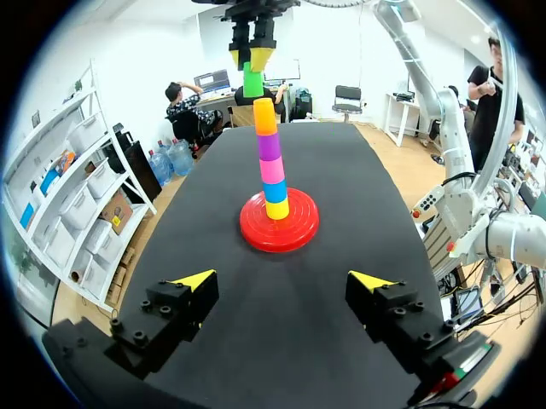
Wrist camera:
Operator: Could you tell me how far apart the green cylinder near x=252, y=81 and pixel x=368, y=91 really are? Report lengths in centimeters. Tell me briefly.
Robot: roughly 322.8 centimetres
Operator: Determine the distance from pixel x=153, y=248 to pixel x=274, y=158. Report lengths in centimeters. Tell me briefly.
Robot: About 36.8 centimetres, straight-line.
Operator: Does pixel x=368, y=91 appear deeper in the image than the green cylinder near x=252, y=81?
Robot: Yes.
